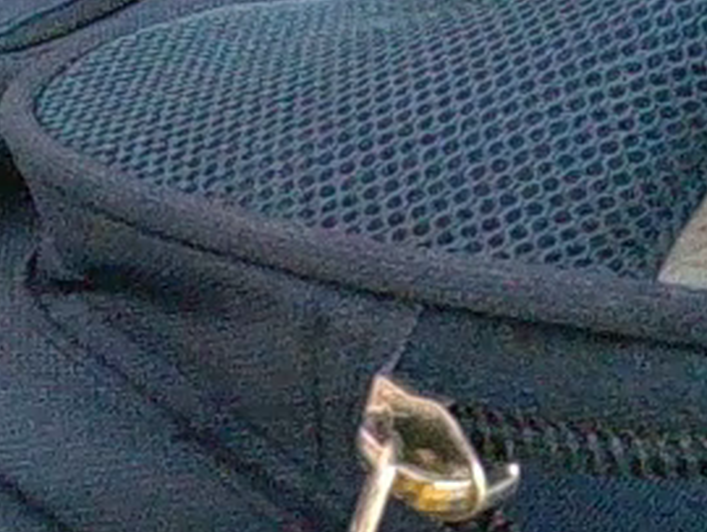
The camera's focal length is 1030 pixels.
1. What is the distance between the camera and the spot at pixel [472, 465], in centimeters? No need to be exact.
~9 cm
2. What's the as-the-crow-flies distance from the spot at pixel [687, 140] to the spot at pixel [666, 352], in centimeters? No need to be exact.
~2 cm
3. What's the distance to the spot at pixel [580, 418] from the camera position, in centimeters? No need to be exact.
~9 cm
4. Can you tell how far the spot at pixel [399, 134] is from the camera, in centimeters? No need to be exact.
~10 cm
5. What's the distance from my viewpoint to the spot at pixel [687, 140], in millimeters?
~95 mm
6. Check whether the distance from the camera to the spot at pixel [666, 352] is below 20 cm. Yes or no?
Yes
